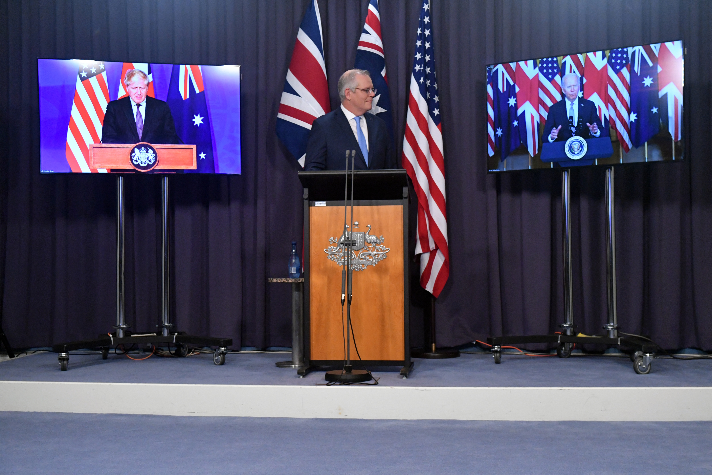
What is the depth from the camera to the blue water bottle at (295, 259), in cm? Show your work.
Edge pixels: (294, 241), (294, 278)
Physical size parallel to the image plane ≈ 22.7 cm
Size in pixels = 278 − 241 = 37 px
Focal length ≈ 590 px
Distance from the camera = focal length × physical size ÷ size in pixels = 590 × 22.7 ÷ 37 = 362.0 cm
